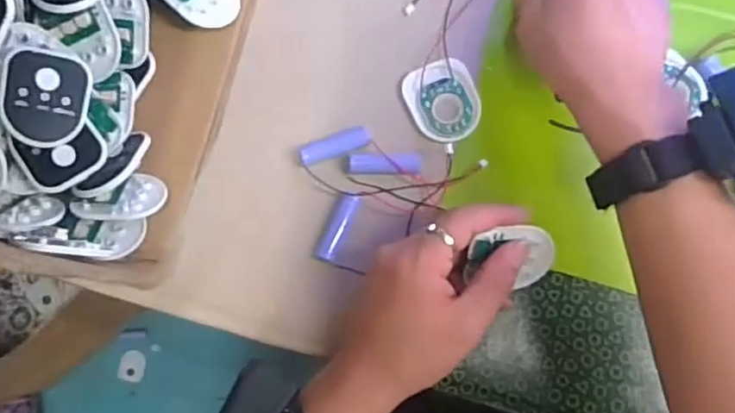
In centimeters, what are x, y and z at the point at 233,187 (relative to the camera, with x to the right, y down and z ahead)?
(-9.6, -1.3, 45.6)

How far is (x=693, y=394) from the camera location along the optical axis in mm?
332

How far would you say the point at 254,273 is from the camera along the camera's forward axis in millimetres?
443

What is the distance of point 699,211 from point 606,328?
141 mm

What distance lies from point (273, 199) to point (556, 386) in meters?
0.233

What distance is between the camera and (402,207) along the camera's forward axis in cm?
45.0

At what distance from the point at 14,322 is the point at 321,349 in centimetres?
83.3

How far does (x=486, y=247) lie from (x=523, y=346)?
0.282 ft

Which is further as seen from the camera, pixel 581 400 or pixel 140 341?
pixel 140 341

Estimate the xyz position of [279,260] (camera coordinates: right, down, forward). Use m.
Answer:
(-0.062, 0.038, 0.449)

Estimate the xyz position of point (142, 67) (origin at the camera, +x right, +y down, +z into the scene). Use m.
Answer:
(-0.155, -0.095, 0.441)

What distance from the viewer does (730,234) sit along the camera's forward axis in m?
0.327

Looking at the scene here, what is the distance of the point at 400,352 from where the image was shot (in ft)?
1.259

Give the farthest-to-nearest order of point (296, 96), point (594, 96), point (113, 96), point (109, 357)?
point (109, 357), point (296, 96), point (113, 96), point (594, 96)

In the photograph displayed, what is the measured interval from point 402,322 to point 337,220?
3.82 inches

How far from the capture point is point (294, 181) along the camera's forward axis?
0.462 metres

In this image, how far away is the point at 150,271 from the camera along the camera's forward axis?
0.421 meters

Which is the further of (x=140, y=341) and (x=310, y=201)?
(x=140, y=341)

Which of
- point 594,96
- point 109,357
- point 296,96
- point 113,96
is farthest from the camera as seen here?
point 109,357

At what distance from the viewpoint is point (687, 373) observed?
33.5cm

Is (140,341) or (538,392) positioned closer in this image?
(538,392)

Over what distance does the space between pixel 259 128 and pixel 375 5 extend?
0.124 metres

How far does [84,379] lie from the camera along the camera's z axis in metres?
1.134
